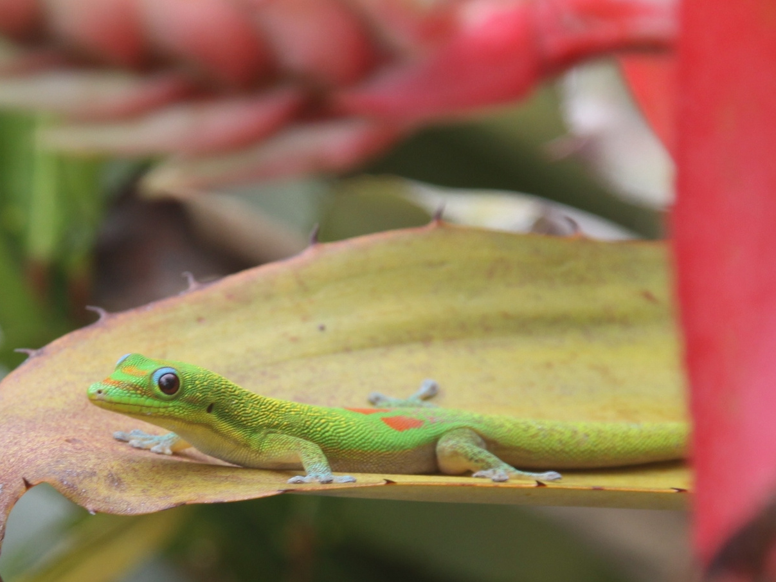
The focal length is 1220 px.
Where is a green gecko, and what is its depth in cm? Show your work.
Location: (362, 429)
Opposite edges: (89, 394), (680, 454)
Span in the image = √((680 - 89)² + (454 - 394)²) = 594 px
Real span ≈ 6.7 cm
Depth = focal length × real span / span in the image = 1220 × 6.7 / 594 = 13.8 cm
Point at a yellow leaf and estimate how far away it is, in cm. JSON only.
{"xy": [347, 355], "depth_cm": 11.4}
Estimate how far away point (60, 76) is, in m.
0.169
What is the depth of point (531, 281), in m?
0.120
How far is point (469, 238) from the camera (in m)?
0.120
